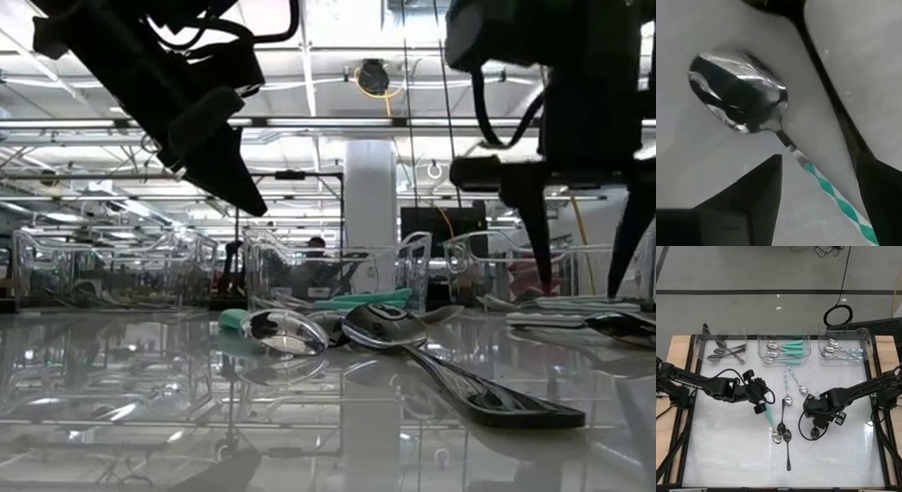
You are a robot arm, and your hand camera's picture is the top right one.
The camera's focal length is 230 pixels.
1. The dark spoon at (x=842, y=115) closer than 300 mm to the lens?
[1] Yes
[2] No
[1]
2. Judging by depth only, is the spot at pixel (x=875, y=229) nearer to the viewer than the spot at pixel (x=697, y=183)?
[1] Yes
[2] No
[1]
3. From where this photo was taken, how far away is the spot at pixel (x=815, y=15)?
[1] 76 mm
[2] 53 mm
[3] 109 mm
[3]
